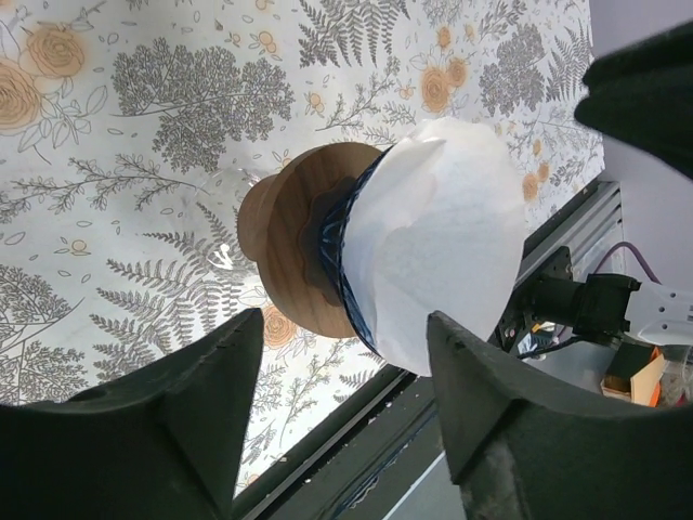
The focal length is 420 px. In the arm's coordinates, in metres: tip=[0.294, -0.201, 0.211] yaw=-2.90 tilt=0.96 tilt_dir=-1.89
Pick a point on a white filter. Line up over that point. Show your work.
White filter: at (434, 237)
Where the gripper would land: (262, 293)
Gap right in the image ≈ 0.029 m
Gap up in the image ≈ 0.028 m
Image right, in the arm's axes = (cos(yaw), sin(yaw)) = (cos(-2.90), sin(-2.90)) = (-0.971, -0.239)
Image up, in the arm's axes = (-sin(yaw), cos(yaw)) = (0.239, -0.971)
Move = gap right × image right + gap up × image up = 0.029 × (-0.971, -0.239) + 0.028 × (0.239, -0.971) = (-0.021, -0.034) m
New position = tip + move = (0.294, -0.201) + (-0.021, -0.034) = (0.273, -0.235) m
Distance to move = √((-0.021)² + (-0.034)²) = 0.040 m
Lined up to begin with (within 0.02 m)? 0.040 ≥ 0.02, so no
